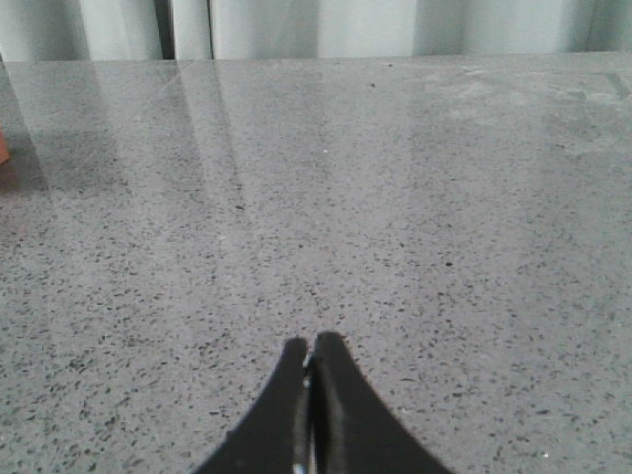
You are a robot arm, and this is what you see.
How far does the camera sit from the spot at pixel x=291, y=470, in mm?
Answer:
68 mm
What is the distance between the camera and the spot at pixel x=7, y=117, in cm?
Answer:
48 cm
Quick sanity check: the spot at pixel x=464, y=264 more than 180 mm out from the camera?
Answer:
yes
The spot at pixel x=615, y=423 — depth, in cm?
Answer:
19 cm
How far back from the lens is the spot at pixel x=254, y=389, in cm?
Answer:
20 cm
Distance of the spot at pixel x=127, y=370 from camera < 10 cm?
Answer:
no
